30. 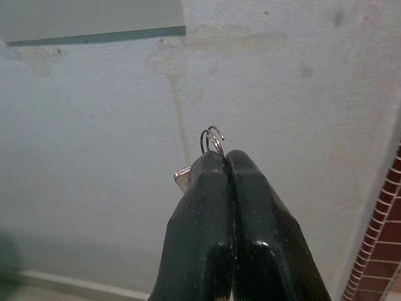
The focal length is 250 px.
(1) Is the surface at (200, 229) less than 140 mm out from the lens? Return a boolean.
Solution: true
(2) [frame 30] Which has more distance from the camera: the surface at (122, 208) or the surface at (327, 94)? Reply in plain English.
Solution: Comparing the surface at (327, 94) with the surface at (122, 208), the object at greater depth is the surface at (122, 208).
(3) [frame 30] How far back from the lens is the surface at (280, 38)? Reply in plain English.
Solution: The camera sees the surface at (280, 38) at a depth of 304 mm.
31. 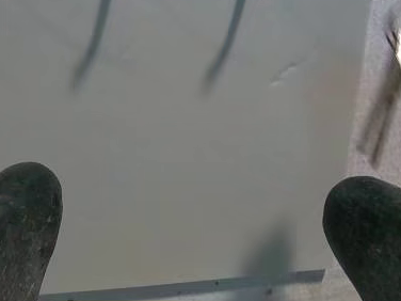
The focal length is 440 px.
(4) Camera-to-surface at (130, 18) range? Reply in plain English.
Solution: From the lens, the surface at (130, 18) is about 193 mm away.
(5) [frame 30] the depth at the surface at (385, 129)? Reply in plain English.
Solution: From where the picture was taken, the surface at (385, 129) is about 332 mm away.
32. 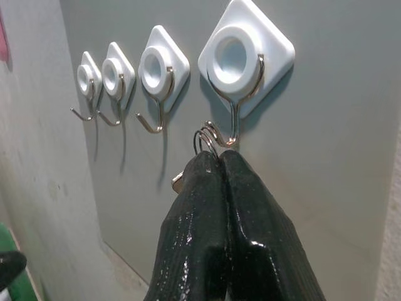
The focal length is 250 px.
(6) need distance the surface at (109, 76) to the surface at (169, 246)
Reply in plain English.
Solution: The surface at (109, 76) and the surface at (169, 246) are 172 mm apart.
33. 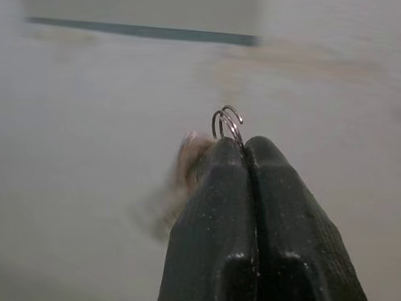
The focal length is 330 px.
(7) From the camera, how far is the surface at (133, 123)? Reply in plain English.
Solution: The z-distance from the camera to the surface at (133, 123) is 440 mm.
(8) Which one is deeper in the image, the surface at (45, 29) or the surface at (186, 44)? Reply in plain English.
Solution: Between the surface at (45, 29) and the surface at (186, 44), the one that lies farther from the camera is the surface at (45, 29).
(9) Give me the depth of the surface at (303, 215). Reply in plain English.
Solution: The distance between the lens and the surface at (303, 215) is 63 mm.
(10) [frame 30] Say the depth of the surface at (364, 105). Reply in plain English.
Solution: From where the picture was taken, the surface at (364, 105) is about 323 mm away.
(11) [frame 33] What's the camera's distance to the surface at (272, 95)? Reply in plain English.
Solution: The range from the camera to the surface at (272, 95) is 362 mm.
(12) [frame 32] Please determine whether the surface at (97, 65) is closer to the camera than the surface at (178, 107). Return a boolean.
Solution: false
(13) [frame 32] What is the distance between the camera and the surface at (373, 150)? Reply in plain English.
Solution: The picture puts the surface at (373, 150) at a depth of 84 mm.
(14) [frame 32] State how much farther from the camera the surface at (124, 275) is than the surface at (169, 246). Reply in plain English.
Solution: How much farther the surface at (124, 275) is than the surface at (169, 246) from the camera: 220 mm.
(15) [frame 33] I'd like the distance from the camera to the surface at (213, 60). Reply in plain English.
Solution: The picture puts the surface at (213, 60) at a depth of 365 mm.
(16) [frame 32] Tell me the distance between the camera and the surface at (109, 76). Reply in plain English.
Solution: The distance from the camera to the surface at (109, 76) comes out to 197 mm.
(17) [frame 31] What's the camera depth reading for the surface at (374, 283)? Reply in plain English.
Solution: Seen from the camera, the surface at (374, 283) lies at a depth of 85 mm.
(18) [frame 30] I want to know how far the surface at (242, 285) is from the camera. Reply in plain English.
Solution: The camera is separated from the surface at (242, 285) by 61 mm.
